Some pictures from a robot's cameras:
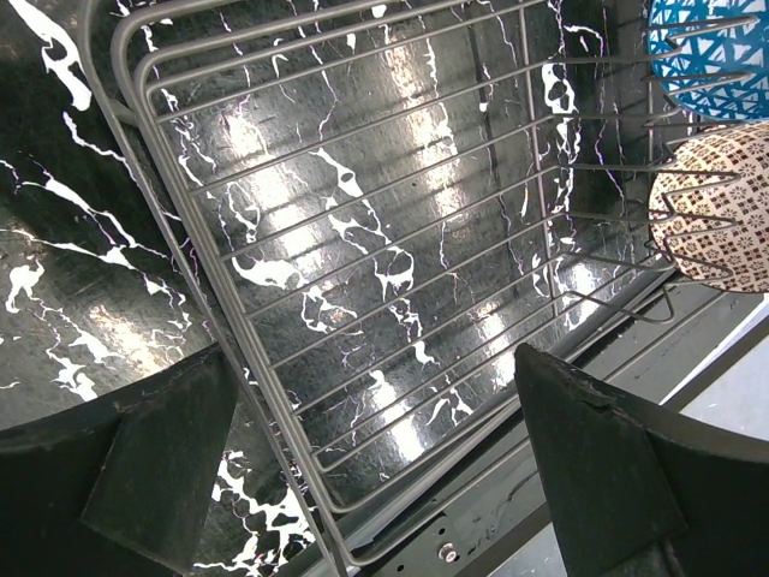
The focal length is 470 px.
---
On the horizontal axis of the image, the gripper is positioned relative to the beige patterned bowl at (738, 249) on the left.
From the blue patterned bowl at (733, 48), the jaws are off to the left as seen in the photo.
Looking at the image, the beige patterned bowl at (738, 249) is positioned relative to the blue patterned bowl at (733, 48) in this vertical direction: down.
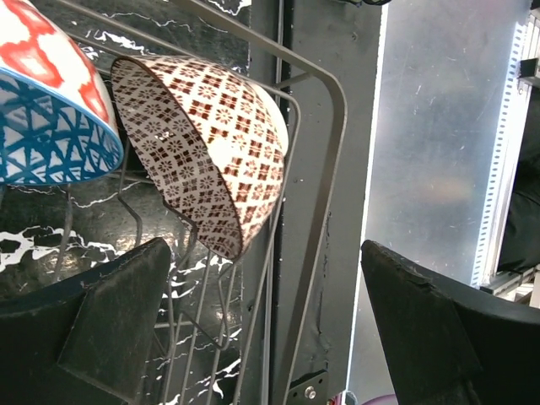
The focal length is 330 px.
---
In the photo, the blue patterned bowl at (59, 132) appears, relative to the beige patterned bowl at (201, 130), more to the left.
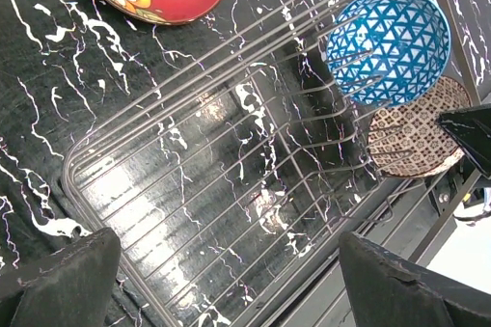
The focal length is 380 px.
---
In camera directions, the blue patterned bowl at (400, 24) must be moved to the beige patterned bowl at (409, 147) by 4.2 cm right, 10.9 cm down and 7.4 cm forward.
